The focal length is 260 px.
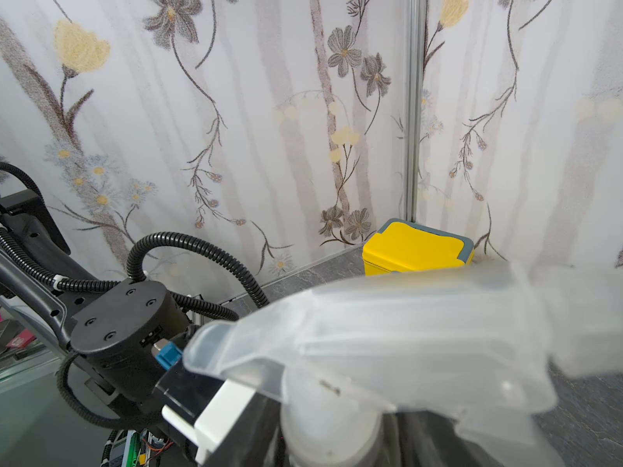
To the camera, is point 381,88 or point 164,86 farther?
point 381,88

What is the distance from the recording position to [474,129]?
59.8 centimetres

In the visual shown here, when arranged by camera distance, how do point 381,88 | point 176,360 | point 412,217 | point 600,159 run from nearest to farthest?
point 176,360 < point 600,159 < point 381,88 < point 412,217

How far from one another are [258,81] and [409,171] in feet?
1.668

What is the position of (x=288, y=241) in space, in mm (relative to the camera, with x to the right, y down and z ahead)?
(-65, 21, 824)

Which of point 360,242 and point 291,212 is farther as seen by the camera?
point 360,242

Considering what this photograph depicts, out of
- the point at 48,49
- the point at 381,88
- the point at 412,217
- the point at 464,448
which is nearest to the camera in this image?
the point at 464,448

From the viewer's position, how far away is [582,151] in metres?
0.416

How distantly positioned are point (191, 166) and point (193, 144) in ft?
0.160

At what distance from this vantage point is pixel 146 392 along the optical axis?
21.0 centimetres

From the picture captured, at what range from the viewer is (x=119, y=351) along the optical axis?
18.6 centimetres

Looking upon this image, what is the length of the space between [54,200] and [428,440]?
30.83 inches

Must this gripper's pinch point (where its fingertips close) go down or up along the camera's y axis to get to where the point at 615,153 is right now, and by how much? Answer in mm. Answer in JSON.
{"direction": "up", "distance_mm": 169}

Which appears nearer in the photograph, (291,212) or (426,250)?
(426,250)

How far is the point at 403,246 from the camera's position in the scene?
568mm

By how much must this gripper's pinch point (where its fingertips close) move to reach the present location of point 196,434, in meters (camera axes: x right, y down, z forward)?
(-0.061, 0.034, 0.029)

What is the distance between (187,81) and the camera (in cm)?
57.3

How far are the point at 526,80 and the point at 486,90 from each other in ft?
0.278

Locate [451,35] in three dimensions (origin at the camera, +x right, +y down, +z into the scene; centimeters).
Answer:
(33.3, -43.8, 58.2)

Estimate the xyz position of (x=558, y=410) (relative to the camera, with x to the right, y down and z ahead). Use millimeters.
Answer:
(413, 277, 405)

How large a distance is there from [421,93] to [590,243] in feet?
1.704

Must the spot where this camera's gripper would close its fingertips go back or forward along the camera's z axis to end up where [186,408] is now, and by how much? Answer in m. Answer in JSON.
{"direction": "forward", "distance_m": 0.030}

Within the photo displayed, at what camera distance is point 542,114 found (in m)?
0.457

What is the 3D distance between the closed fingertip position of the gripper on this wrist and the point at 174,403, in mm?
82

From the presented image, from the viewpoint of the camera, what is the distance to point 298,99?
0.650 metres

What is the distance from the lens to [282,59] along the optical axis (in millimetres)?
603

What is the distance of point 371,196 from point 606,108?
55.4 cm
